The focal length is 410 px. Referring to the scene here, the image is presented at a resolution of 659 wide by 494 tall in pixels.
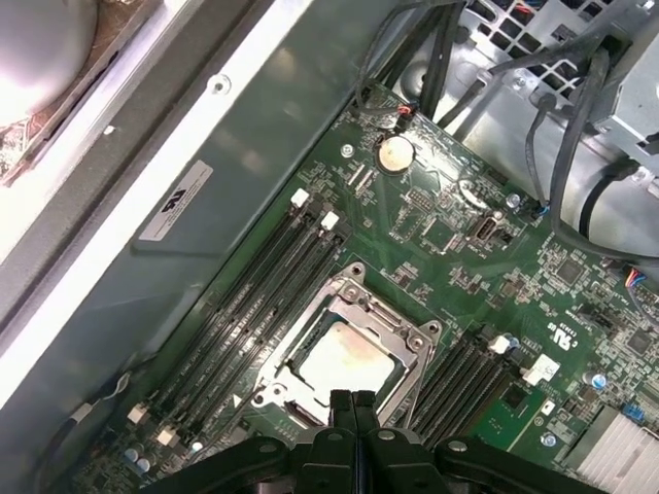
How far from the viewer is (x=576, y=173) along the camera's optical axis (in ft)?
0.825

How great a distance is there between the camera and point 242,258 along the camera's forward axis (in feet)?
0.775

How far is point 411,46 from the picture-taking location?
0.252 metres

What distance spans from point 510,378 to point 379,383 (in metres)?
0.073

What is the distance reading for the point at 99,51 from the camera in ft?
0.826

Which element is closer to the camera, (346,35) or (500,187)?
(346,35)

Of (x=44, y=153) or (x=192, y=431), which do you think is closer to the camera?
(x=192, y=431)

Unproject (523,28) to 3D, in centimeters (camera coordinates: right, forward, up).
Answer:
(10.7, 21.9, 12.1)

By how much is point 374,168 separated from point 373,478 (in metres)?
0.173

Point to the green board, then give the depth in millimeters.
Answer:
(453, 206), 238 millimeters

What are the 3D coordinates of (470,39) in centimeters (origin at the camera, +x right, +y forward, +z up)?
(8.9, 25.3, 13.2)

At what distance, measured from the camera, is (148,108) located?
88 mm

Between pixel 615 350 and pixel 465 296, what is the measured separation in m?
0.093

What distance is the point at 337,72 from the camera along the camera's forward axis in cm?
18.5

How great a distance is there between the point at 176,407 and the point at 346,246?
0.134 meters

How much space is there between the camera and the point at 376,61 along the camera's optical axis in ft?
0.771

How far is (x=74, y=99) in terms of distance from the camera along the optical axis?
0.258m

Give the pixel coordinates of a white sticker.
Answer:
[175, 201]

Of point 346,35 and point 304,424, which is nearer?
point 346,35
